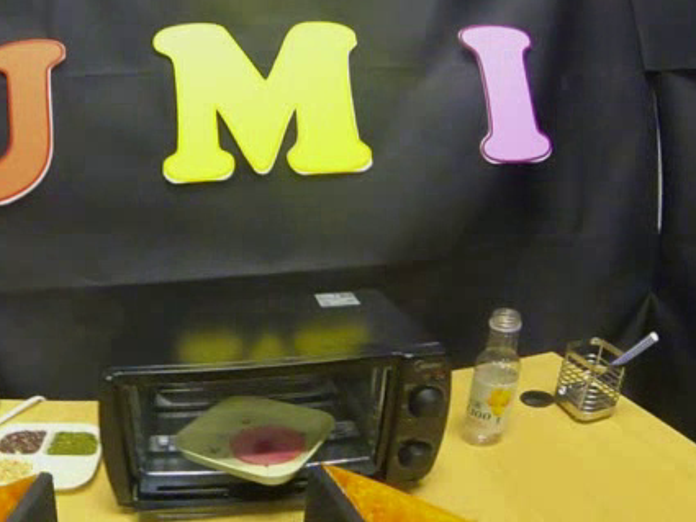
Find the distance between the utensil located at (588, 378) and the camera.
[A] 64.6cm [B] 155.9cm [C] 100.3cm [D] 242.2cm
A

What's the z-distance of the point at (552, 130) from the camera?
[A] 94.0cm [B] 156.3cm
A

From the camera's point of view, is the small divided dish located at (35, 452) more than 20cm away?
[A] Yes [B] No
A

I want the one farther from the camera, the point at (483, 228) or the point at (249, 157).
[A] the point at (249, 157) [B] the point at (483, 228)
B

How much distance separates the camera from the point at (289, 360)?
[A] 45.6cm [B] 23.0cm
A

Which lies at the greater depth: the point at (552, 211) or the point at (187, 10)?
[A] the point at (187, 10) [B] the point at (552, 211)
B

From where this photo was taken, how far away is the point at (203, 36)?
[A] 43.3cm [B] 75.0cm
B

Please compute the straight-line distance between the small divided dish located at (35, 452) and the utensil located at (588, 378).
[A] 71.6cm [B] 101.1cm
A

